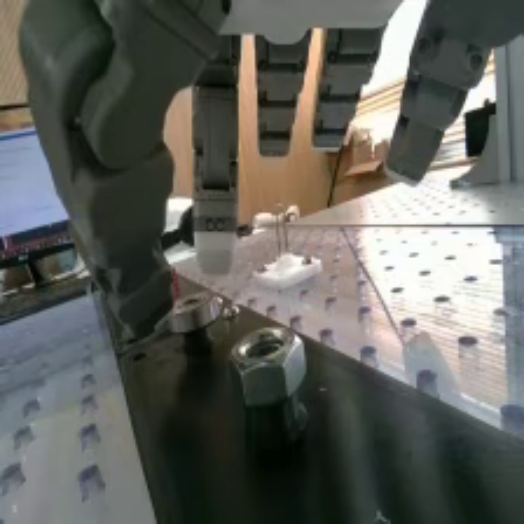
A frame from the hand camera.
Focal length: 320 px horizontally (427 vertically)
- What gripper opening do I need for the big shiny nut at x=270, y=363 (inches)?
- 0.7 in
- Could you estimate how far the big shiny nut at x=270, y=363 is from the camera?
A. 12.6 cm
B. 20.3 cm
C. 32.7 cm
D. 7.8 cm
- D. 7.8 cm
